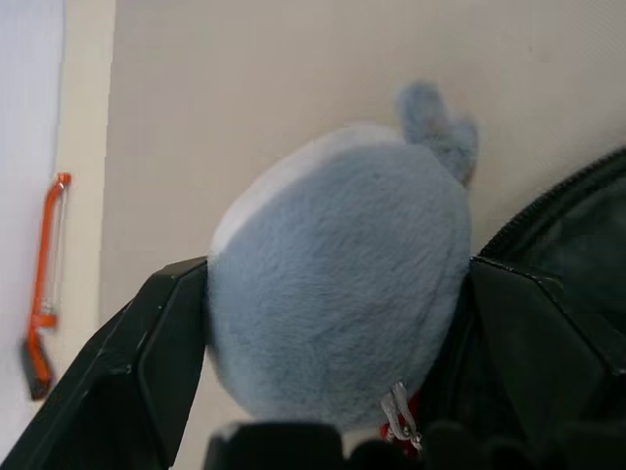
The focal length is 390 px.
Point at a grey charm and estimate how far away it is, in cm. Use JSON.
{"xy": [342, 285], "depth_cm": 8.1}
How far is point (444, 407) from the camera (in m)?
0.092
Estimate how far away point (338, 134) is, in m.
0.103
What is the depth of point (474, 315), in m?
0.090
